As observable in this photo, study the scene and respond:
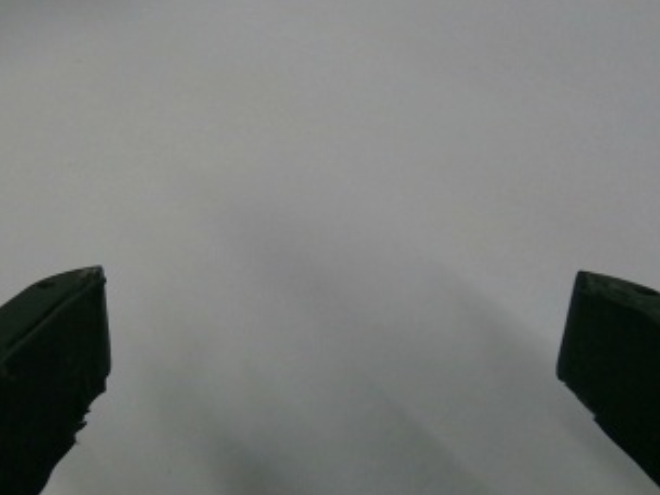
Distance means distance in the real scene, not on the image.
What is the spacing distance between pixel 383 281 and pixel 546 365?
0.053 meters

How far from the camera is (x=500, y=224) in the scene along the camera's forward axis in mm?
175

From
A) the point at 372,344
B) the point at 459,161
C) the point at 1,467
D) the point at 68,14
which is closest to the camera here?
the point at 1,467

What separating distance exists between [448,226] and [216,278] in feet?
0.275

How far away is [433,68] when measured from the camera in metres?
0.233

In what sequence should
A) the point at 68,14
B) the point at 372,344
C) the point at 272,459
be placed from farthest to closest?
the point at 68,14
the point at 372,344
the point at 272,459

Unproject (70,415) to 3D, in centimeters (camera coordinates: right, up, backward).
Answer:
(-3.8, -2.5, -6.6)

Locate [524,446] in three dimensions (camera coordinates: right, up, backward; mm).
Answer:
(51, -52, -129)

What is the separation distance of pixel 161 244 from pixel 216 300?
0.031 metres

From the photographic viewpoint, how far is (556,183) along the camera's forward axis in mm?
189

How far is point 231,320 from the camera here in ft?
0.476

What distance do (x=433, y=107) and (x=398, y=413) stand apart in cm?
13.8

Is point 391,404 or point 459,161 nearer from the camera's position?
point 391,404

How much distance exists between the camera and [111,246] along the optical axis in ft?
0.521

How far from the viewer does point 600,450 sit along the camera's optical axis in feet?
0.424

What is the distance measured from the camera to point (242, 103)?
0.209 meters

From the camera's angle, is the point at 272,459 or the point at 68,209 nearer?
the point at 272,459

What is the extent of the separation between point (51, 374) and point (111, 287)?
93mm

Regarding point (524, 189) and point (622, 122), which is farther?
point (622, 122)

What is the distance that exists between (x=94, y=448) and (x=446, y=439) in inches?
3.68

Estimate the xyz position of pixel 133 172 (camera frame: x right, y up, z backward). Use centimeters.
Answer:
(-7.8, 3.0, -18.0)

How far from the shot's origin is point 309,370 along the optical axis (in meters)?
0.137

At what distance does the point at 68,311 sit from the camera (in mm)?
66
